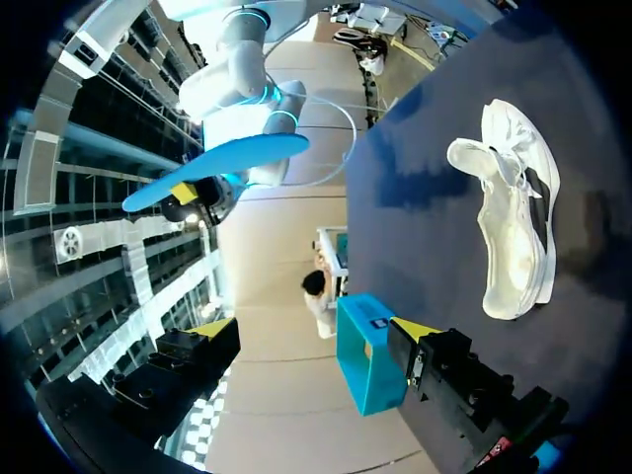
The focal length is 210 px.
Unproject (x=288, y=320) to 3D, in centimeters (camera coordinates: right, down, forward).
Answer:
(-34.3, 106.2, 268.2)

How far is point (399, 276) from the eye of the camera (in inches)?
22.94

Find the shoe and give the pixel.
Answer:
(513,226)

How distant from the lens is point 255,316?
8.808 feet

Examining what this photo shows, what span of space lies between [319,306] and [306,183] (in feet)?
4.258

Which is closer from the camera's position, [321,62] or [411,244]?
[411,244]

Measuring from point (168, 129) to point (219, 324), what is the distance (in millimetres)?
6633

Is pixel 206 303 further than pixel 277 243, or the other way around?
pixel 206 303

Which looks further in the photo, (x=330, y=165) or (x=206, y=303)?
(x=206, y=303)

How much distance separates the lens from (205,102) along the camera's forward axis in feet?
1.012

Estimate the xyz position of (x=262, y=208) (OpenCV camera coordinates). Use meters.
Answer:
(-0.596, -0.381, 2.326)

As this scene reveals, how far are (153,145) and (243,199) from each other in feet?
13.438

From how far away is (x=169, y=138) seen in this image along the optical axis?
170.85 inches

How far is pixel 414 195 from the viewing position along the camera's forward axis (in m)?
0.484

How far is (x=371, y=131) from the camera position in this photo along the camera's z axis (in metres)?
0.674

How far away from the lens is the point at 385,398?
469mm

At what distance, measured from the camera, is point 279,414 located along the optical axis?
1.465 meters

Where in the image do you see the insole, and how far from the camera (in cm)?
[216, 168], 21.5 cm

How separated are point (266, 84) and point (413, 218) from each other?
477 millimetres
